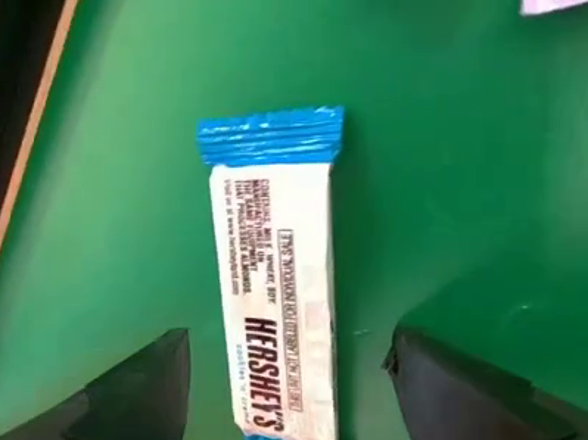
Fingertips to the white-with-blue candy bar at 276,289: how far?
1.5 cm.
